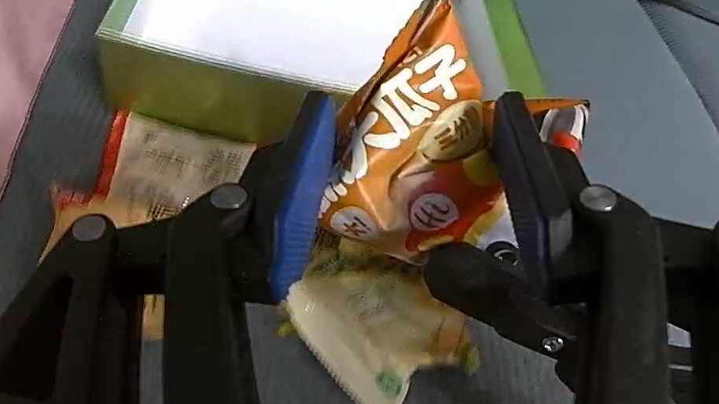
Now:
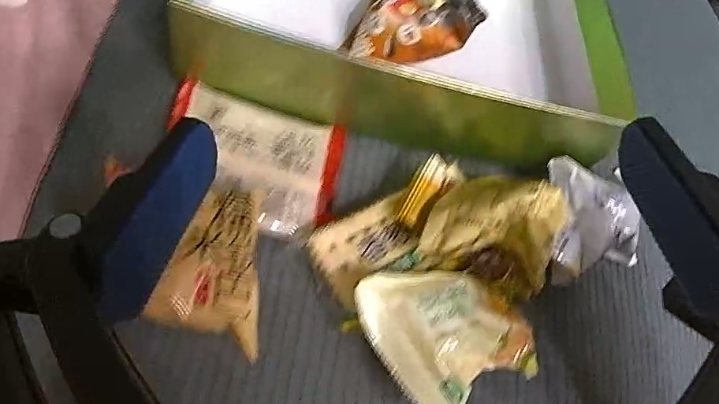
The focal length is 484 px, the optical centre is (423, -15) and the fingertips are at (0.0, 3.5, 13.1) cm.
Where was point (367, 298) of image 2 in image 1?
[298, 299]
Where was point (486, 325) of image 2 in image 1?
[417, 320]
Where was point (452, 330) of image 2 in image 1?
[381, 324]
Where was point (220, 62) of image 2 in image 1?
[149, 90]
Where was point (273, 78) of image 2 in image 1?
[198, 101]
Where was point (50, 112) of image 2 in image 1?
[0, 146]
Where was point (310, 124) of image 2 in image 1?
[235, 143]
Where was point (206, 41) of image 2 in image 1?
[135, 70]
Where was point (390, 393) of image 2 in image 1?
[328, 389]
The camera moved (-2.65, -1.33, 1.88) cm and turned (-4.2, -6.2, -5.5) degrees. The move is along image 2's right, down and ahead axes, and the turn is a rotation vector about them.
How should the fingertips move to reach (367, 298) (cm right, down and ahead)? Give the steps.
Match in image 1: (298, 299)
Lens distortion: noticeable, but triangulation still works here
Corrected for the turn = (298, 299) rotated by (4.2, 6.2, 5.5) degrees = (331, 234)
Parallax in y = 234 - 298 = -64 px
Pixels from centre = 234 - (-15) = 249 px
Depth = (focal length · move down - pixels from centre · move ahead) / parallax = (484 · (-1.33) - 249 · 1.88) / (-64) = (-643.72 - 468.12) / (-64) = -1111.84 / (-64) = 17.4 cm
Right of the camera ≈ -2.3 cm
Down from the camera ≈ 13.4 cm
From the fingertips = (right, down, depth) - fingertips = (-2.3, 13.4, 17.4) - (0.0, 3.5, 13.1) = (-2.3, 9.9, 4.3) cm
Between the fingers? no
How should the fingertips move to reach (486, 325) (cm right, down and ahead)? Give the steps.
Match in image 1: (417, 320)
Lens distortion: too large to triangulate
Depth by eye ≈ 18.5 cm
Right of the camera ≈ 3.0 cm
Down from the camera ≈ 16.0 cm
From the fingertips = (right, down, depth) - fingertips = (3.0, 16.0, 18.5) - (0.0, 3.5, 13.1) = (3.0, 12.5, 5.4) cm
Between the fingers? no
